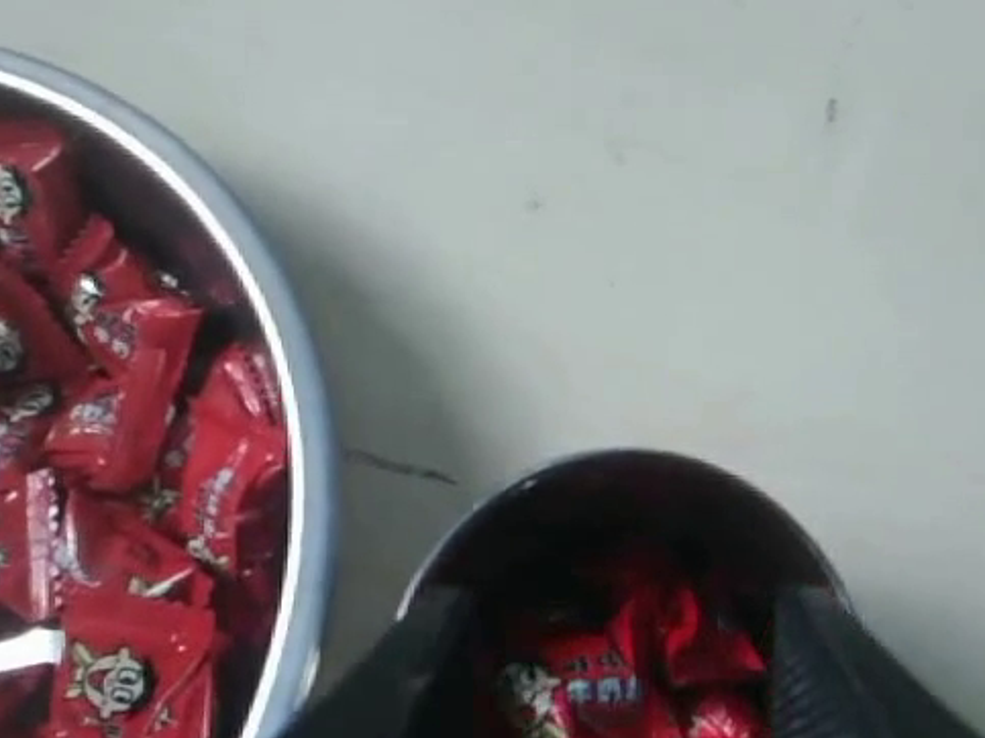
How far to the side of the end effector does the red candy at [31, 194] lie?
12.7 centimeters left

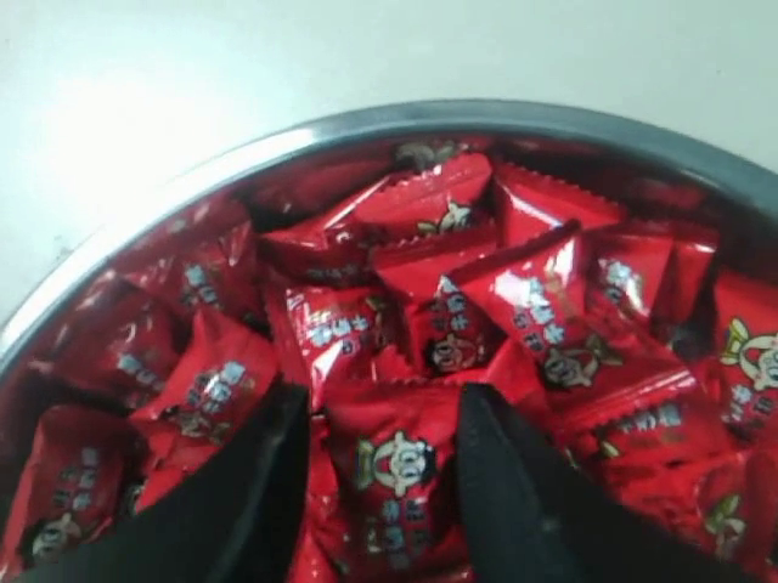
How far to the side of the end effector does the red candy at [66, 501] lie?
7.1 centimeters left

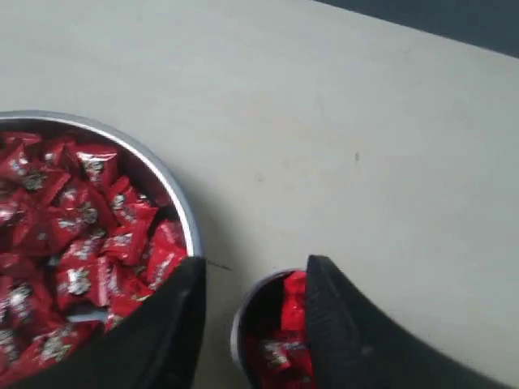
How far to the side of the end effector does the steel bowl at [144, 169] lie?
7.3 centimeters left

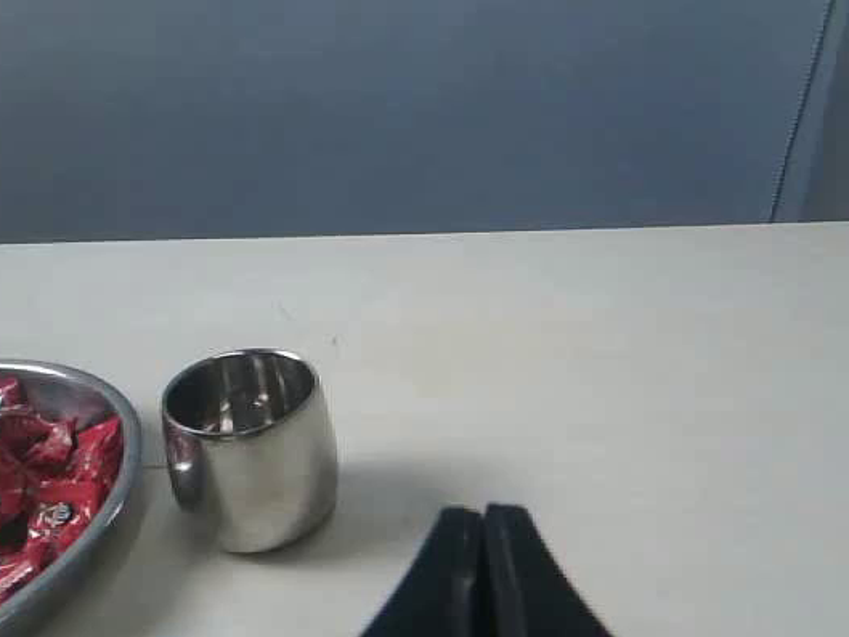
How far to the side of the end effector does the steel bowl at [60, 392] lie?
22.7 centimeters left

